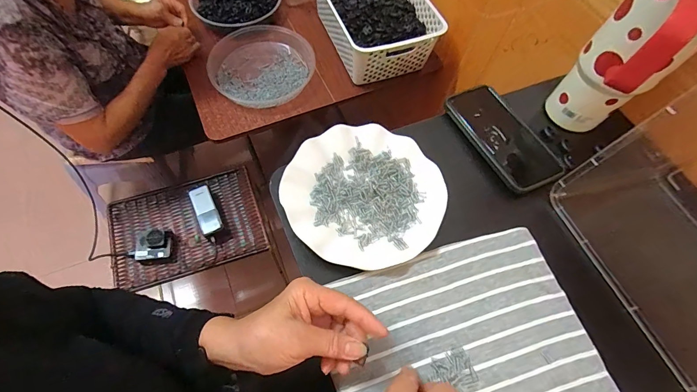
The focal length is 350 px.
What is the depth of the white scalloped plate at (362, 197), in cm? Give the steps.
Endpoints: (277, 195), (447, 195)
Actual size ≈ 20.2 cm
Apparent size = 447 - 277 = 170 px
Distance = focal length * actual size / apparent size = 350 * 20.2 / 170 = 41.6 cm
